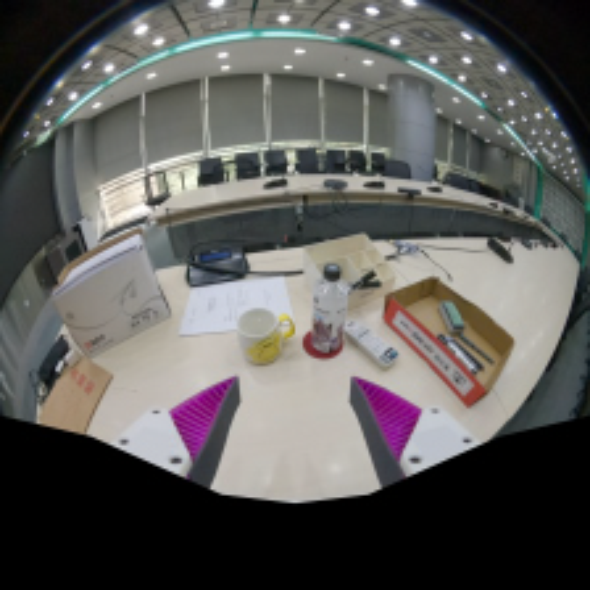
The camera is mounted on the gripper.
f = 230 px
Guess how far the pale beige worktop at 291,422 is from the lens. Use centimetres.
35.8 cm

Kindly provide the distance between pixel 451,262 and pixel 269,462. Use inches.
37.9 in

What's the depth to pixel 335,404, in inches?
15.2 in

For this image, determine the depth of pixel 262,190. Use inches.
70.4 in

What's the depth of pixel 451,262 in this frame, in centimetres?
81.1 cm

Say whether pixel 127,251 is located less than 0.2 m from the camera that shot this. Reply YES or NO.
NO

